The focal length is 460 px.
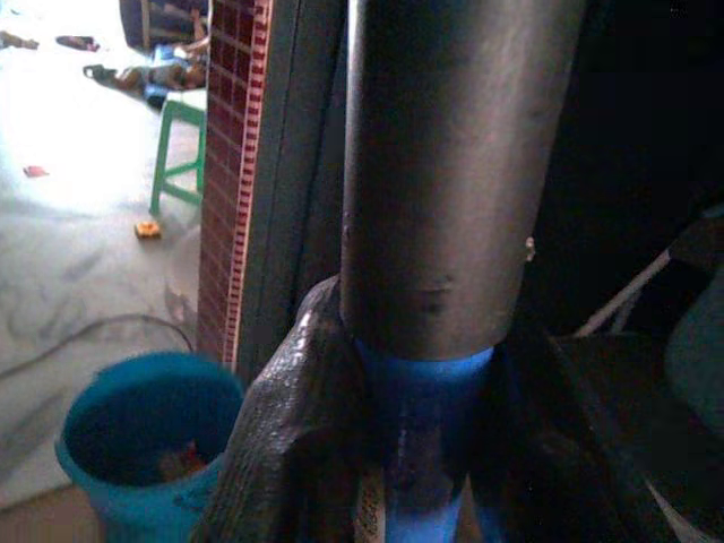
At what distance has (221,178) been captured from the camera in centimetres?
83.4

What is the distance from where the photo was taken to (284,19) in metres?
0.639

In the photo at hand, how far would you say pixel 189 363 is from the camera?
0.846 meters

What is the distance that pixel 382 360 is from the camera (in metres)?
0.064

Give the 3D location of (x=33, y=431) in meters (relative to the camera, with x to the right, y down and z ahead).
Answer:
(-0.653, 0.337, 0.923)

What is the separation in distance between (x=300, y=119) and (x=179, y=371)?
0.503 metres

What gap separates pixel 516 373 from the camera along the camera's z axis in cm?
6.3

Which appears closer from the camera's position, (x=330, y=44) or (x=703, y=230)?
(x=330, y=44)

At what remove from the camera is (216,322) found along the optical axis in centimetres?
97.7

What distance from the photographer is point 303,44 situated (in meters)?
0.668

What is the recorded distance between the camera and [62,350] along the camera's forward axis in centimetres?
109.8

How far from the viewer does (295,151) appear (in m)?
0.761

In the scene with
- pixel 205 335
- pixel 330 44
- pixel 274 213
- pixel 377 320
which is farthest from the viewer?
pixel 205 335

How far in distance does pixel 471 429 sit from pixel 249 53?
0.711 metres

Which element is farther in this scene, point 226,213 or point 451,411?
point 226,213

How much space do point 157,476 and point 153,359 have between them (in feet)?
0.797

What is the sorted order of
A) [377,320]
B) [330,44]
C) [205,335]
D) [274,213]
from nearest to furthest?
[377,320] → [330,44] → [274,213] → [205,335]

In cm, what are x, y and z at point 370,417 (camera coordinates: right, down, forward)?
(0.2, 2.3, 6.8)

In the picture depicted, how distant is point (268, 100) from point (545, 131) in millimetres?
692

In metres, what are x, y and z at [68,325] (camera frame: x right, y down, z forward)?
(-0.738, 0.157, 1.165)

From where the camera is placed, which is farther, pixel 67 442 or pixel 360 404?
pixel 67 442

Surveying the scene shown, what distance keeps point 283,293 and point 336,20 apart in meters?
0.507

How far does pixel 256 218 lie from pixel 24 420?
65.2 centimetres
